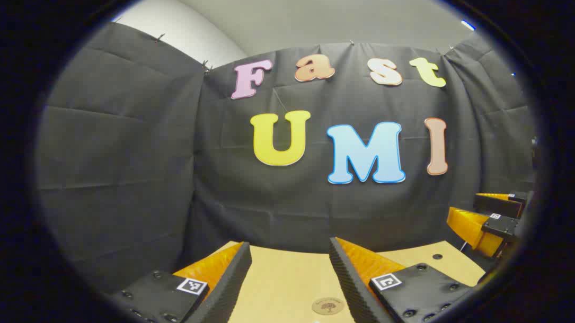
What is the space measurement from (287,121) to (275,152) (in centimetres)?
20.7

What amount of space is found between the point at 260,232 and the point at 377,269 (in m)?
0.899

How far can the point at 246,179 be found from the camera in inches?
36.30

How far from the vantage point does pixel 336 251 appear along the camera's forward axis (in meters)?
0.107

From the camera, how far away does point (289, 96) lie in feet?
3.053

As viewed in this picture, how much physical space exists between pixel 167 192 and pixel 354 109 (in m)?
1.205

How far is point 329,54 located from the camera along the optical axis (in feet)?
2.909

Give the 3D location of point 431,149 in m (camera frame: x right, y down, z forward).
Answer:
(0.761, -0.083, 0.654)

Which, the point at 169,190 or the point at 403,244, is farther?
the point at 169,190

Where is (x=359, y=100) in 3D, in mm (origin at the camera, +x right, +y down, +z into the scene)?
(392, -385, 820)

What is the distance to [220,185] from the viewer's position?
96.1cm

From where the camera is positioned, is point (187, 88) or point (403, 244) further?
point (187, 88)

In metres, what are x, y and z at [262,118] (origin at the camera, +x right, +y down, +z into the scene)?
(-0.144, -0.282, 0.949)

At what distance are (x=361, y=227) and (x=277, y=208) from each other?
1.490 ft

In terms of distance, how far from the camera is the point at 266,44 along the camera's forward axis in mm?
1797

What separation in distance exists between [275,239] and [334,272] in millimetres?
403

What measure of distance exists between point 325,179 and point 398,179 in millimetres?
386

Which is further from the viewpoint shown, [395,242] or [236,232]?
[236,232]

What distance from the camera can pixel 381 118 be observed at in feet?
2.549

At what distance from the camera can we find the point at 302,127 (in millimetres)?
881

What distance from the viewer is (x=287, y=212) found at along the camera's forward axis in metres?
0.854
